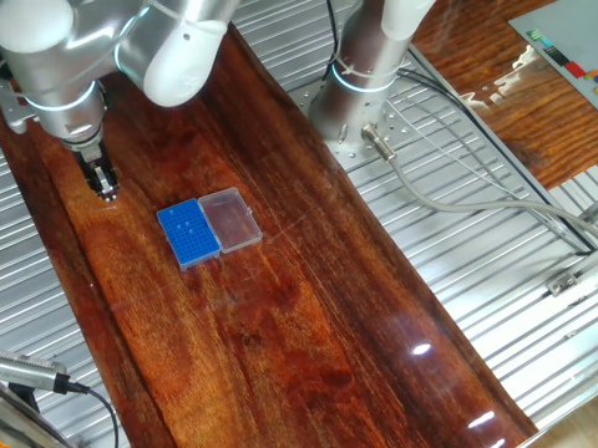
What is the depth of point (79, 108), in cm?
77.9
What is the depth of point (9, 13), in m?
0.63
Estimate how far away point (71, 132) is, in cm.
81.1
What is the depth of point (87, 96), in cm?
78.8
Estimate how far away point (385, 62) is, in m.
1.01
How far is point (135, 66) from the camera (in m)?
0.69
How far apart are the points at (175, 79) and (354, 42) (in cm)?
45.5
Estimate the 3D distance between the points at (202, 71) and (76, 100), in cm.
17.7
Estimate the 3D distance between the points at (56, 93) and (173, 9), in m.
0.19
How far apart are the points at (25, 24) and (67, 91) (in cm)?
12.0
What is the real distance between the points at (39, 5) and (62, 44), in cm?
5.1
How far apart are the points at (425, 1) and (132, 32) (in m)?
0.50
